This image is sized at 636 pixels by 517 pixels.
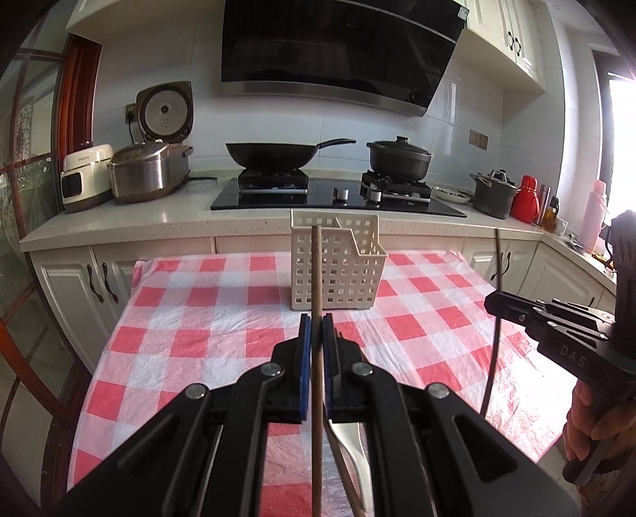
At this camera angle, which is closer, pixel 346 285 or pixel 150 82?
pixel 346 285

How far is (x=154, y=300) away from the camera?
1.251 feet

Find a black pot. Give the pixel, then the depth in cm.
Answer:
[400,159], 73.9 cm

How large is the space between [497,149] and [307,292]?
1665 mm

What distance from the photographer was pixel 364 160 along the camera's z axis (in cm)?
109.7

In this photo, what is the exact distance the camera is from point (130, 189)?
22.61 inches

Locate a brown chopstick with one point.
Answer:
[317,271]

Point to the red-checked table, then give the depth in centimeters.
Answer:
(223, 317), 36.7 centimeters

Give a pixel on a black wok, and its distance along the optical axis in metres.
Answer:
(270, 154), 0.639 metres

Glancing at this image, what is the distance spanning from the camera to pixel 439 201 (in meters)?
0.874

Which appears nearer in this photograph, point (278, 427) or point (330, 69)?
point (278, 427)

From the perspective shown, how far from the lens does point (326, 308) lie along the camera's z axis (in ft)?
1.346

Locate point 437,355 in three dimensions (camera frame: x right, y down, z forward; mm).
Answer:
(183, 142, 323)

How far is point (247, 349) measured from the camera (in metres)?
0.316

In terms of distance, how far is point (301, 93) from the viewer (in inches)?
32.36

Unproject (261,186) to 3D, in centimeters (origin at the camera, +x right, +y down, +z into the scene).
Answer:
(-16.6, -22.7, 70.3)

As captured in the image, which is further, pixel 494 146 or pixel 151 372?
pixel 494 146

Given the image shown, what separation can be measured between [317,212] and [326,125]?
0.784m

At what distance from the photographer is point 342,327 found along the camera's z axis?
0.374 metres

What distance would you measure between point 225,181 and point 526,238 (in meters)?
1.264

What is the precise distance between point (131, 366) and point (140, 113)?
97.1 cm

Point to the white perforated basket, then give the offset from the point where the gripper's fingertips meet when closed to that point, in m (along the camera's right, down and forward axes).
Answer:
(338, 267), offset (0.032, -0.026, 0.235)

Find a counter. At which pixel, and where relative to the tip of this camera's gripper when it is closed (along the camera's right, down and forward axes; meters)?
(159,222), offset (-0.359, -0.125, 0.341)
